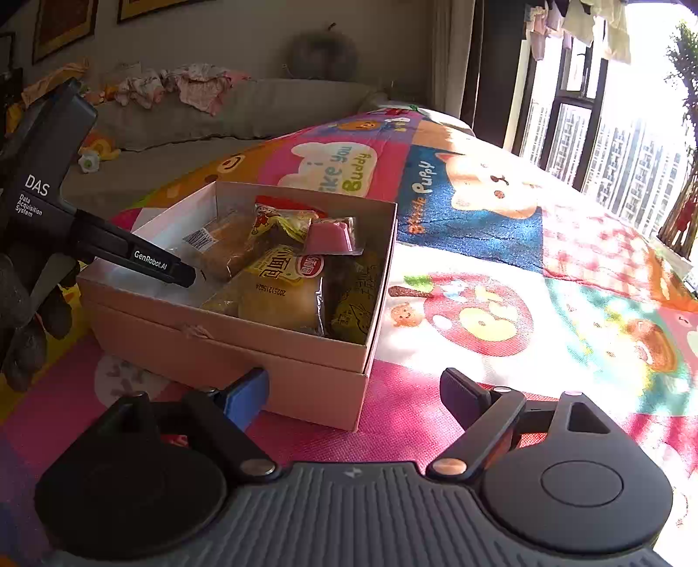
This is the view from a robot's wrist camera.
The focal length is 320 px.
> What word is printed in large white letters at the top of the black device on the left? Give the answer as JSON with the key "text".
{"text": "DAS"}
> Check if the spot at (502, 305) is closer to camera than the surface at (525, 348). (Y/N)
N
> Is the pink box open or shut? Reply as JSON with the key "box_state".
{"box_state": "open"}
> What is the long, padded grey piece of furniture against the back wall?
It is a sofa.
